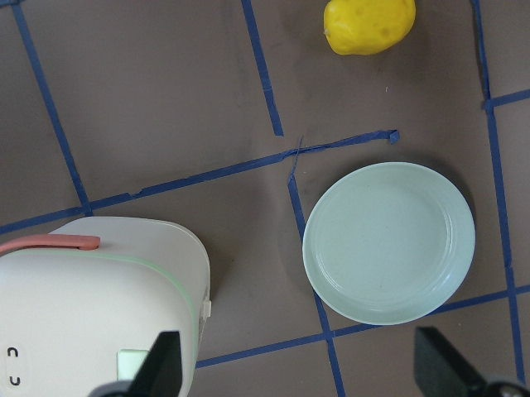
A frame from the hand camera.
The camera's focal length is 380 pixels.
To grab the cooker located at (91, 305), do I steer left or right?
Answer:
left
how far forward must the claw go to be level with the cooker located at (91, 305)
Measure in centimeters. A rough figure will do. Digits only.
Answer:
13
